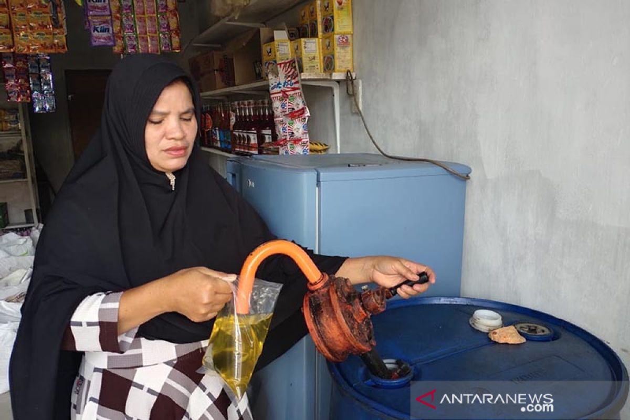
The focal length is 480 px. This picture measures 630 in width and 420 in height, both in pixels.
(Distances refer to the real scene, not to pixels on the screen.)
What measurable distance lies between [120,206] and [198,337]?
15.0 inches

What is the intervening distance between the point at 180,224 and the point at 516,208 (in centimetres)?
98

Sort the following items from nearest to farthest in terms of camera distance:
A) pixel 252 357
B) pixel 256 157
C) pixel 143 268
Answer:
1. pixel 252 357
2. pixel 143 268
3. pixel 256 157

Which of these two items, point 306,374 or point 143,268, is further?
point 306,374

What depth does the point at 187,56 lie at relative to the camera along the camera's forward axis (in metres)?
5.04

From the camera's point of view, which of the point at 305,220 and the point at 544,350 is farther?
the point at 305,220

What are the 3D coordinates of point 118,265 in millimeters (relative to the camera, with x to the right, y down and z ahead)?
(-457, 129, 1115)

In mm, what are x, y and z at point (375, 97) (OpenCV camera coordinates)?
(261, -489, 2084)

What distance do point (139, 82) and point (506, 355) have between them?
1.04m

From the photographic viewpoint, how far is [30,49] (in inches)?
126

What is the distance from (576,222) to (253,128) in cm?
202

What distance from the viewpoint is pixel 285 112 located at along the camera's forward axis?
224 cm

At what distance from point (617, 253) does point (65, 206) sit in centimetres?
132

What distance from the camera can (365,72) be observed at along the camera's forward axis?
2.14 meters

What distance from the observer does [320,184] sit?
1.39 meters

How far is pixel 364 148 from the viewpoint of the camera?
7.22 ft

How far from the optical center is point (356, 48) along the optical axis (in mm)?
2186

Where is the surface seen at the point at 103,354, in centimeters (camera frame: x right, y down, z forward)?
(-50, 34, 114)

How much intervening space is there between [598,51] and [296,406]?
1.30m

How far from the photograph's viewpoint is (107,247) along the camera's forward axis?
1108 mm

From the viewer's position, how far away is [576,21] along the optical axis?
3.96 ft

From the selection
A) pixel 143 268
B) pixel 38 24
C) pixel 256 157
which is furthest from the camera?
pixel 38 24

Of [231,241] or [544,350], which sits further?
[231,241]
